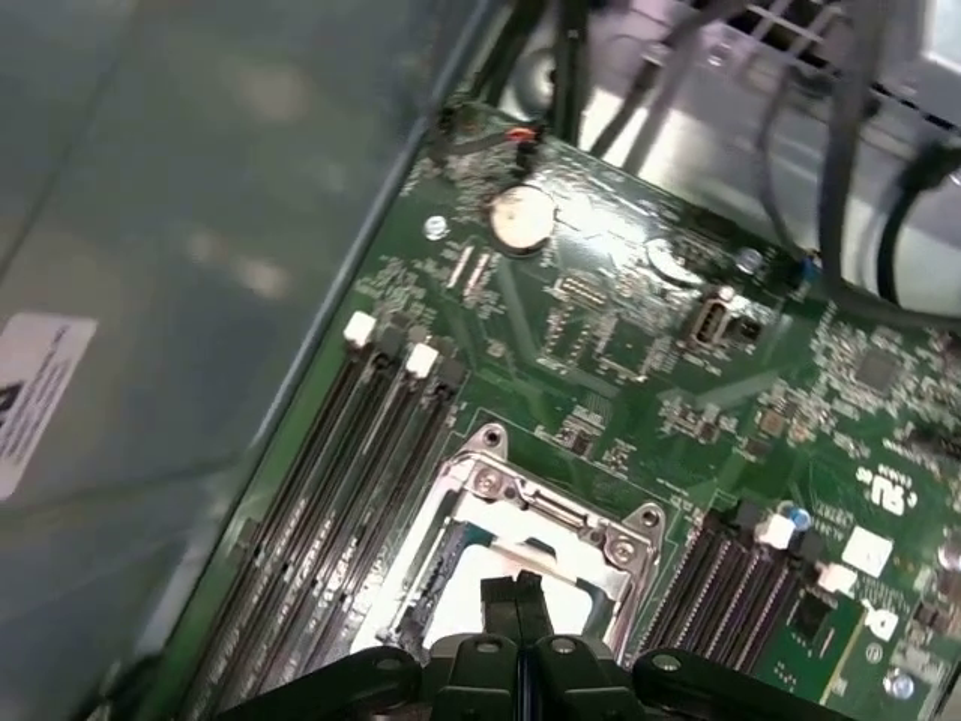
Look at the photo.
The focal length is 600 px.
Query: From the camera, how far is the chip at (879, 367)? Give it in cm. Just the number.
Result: 18.9
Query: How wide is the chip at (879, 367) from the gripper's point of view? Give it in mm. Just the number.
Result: 12
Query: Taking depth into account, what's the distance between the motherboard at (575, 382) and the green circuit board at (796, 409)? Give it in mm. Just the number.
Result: 71
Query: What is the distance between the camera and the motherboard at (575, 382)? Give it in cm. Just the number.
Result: 19.0
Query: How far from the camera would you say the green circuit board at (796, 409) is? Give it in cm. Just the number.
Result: 18.8
